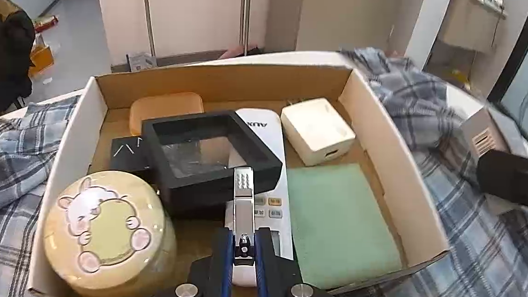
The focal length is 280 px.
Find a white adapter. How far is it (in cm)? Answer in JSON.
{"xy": [317, 131], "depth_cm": 21.2}
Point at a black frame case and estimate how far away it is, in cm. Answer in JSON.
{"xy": [211, 151], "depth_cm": 16.9}
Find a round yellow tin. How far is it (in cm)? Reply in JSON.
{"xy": [107, 230], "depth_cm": 12.3}
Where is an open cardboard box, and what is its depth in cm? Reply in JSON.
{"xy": [400, 147], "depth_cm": 18.4}
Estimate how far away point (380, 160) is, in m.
0.209
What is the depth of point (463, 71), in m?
1.929
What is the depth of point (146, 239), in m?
0.122
